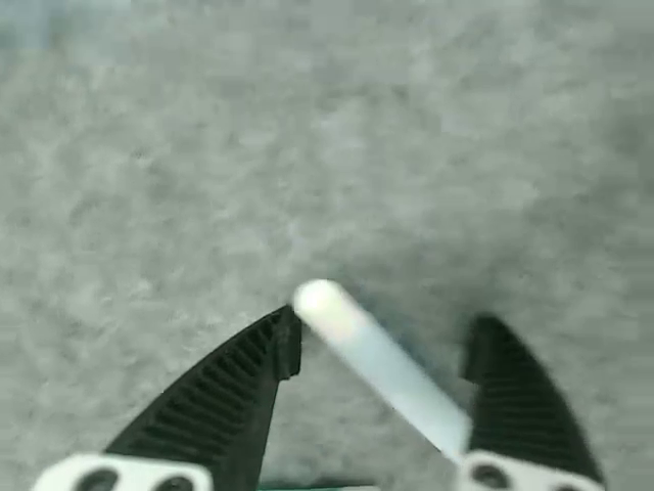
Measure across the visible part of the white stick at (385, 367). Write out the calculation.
Actual size ≈ 1.3 cm
Endpoints: (369, 384), (404, 349)
Size in the image = sqrt((404 - 369)^2 + (384 - 349)^2) = 49 px
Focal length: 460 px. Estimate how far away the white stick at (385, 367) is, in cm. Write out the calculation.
Distance = focal length * actual size / size in the image = 460 * 1.3 / 49 = 12.2 cm
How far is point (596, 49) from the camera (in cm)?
8.8
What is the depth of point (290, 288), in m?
0.116
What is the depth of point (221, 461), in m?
0.079
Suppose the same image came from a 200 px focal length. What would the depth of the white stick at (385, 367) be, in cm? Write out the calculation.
Distance = focal length * actual size / size in the image = 200 * 1.3 / 49 = 5.3 cm
